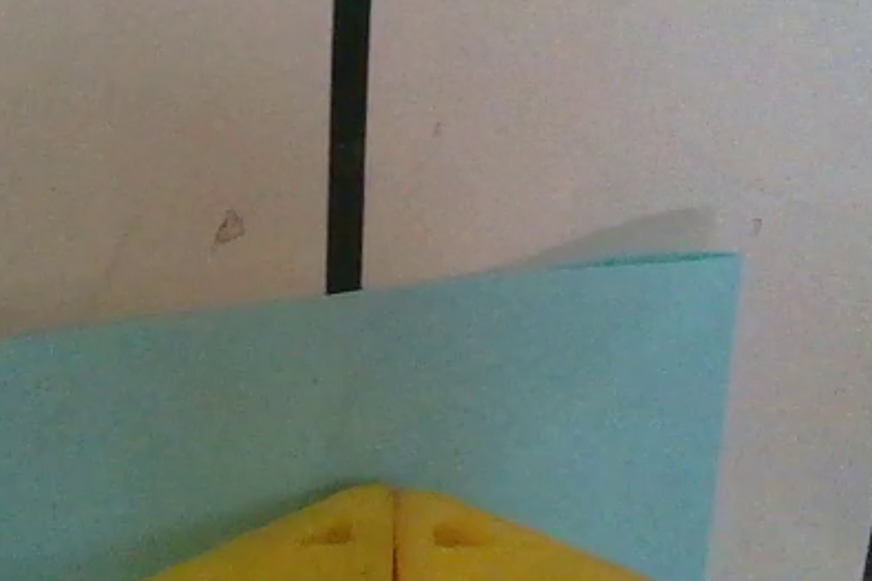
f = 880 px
Report fingertip-to-paper at (553, 387) range.
1: 2in 2: 1in
2

